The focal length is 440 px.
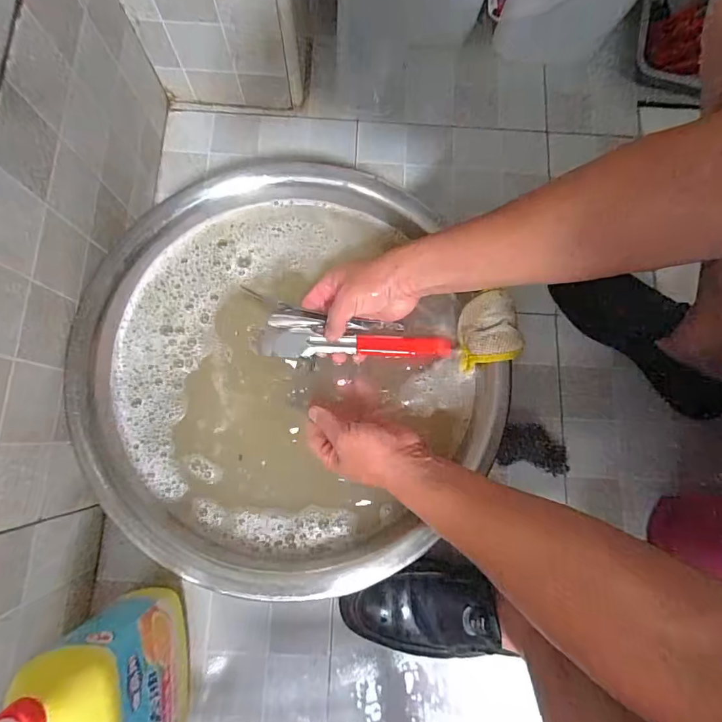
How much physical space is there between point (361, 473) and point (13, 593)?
33.4 centimetres

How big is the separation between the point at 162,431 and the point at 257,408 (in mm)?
106

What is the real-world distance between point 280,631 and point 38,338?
42.8 centimetres

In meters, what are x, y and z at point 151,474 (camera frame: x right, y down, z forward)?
(-0.225, 0.121, 0.474)

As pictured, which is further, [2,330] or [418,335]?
[418,335]

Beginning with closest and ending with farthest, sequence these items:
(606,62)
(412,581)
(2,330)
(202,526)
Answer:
1. (2,330)
2. (202,526)
3. (412,581)
4. (606,62)

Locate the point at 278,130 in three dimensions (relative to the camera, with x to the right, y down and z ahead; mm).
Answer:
(-129, -358, 671)

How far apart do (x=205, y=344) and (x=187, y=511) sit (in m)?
0.18

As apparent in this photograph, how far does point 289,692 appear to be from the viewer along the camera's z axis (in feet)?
1.77

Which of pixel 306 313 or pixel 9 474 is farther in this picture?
pixel 306 313

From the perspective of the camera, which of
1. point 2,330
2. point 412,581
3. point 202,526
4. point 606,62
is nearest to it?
point 2,330

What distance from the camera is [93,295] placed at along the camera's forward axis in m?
0.48

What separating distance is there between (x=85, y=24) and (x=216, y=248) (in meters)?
0.27

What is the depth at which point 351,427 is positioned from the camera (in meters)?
0.45

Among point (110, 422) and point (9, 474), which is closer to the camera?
point (9, 474)

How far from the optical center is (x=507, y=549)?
0.35 m

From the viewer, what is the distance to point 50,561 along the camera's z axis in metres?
0.45

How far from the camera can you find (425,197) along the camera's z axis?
2.222 ft

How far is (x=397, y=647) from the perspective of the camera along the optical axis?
0.53 metres

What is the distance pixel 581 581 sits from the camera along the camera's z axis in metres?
0.31

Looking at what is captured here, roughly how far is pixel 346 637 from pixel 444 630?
124mm

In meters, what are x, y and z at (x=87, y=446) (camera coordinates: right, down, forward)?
(-0.276, 0.086, 0.441)

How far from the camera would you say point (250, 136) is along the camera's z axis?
0.68 m
